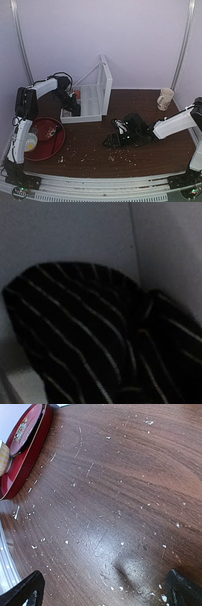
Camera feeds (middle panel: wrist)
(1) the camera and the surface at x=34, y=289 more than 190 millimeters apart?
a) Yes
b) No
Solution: b)
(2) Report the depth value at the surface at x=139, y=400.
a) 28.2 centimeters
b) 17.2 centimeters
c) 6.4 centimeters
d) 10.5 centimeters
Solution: c)
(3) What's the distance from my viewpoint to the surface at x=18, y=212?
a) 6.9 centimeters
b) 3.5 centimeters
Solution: a)
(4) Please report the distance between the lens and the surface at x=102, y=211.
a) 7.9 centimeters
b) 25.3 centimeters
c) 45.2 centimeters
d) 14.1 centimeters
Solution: a)
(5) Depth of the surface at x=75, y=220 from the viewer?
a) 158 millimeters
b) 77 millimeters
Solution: b)
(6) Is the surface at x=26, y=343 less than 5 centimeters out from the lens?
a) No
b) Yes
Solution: a)
